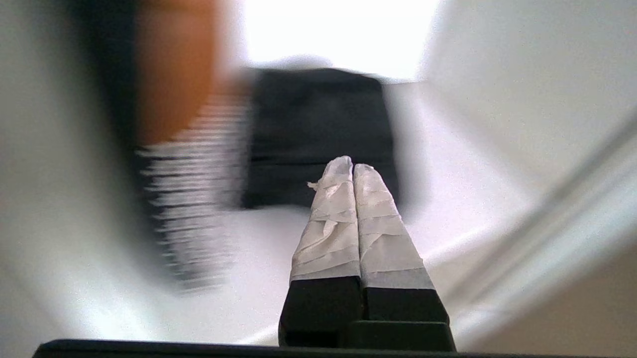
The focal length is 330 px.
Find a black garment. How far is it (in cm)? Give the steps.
Pixel: (321, 118)
Endpoints: (251, 139), (392, 135)
Size in pixels = sqrt((392 - 251)^2 + (139 - 135)^2) = 141 px
Real size: about 25.0 cm
Distance = focal length * real size / size in pixels = 330 * 25.0 / 141 = 58.5 cm
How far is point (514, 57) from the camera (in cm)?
66.9
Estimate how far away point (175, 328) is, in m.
0.367
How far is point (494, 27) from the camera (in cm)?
67.7
